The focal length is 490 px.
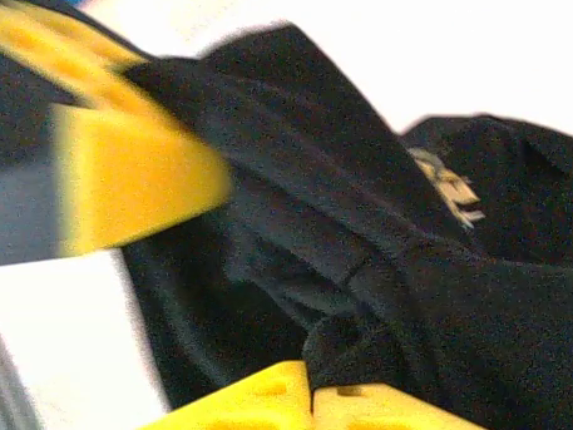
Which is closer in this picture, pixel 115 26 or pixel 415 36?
pixel 415 36

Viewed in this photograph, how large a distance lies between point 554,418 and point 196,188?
9.0cm

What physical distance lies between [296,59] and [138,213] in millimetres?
57

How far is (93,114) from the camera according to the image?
0.316 feet

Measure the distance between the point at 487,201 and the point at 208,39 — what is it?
0.52 m

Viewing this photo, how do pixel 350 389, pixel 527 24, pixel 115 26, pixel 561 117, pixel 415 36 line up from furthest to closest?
pixel 115 26 → pixel 415 36 → pixel 527 24 → pixel 561 117 → pixel 350 389

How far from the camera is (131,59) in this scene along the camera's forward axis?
0.417 feet

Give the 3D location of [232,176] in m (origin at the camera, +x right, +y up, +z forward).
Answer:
(-0.012, 0.009, 0.114)

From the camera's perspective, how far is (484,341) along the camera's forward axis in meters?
0.10

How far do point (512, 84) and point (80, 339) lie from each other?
461 millimetres

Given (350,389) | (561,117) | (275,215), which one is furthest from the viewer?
(561,117)

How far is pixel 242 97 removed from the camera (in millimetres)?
109

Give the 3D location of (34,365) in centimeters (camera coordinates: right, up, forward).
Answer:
(-24.6, -14.7, 49.1)

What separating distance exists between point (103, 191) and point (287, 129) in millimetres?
40

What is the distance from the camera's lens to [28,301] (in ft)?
1.82

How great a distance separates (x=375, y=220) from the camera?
0.10 metres

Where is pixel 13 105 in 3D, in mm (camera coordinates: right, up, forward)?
(-51, 21, 94)

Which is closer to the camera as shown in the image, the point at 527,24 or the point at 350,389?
the point at 350,389

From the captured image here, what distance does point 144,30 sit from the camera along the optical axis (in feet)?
2.10

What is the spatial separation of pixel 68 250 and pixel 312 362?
0.06 m

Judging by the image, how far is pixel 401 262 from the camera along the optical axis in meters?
0.10

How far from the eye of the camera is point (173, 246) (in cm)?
12.9
